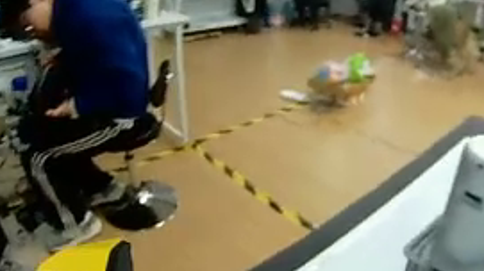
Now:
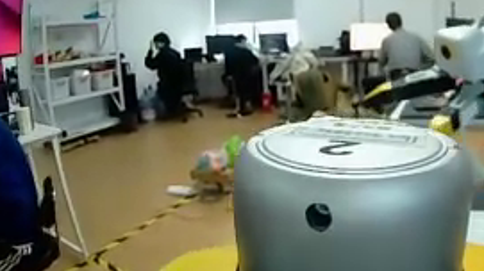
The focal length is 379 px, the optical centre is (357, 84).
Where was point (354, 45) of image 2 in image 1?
out of view
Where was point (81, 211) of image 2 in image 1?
[190, 99]
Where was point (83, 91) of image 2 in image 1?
out of view
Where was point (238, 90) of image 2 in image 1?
[370, 10]
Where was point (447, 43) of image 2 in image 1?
out of view
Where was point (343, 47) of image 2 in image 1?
out of view
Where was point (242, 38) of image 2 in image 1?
out of view
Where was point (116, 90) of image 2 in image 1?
out of view
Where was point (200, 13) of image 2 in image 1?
out of view
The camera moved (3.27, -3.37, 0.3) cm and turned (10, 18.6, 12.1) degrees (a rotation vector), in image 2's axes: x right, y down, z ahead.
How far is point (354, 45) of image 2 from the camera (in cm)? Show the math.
Match in image 1: out of view, so can't triangulate
Estimated depth ≈ 481.8 cm
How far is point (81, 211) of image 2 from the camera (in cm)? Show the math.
Match in image 1: (190, 99)
Lens distortion: too large to triangulate
Estimated depth ≈ 202.8 cm
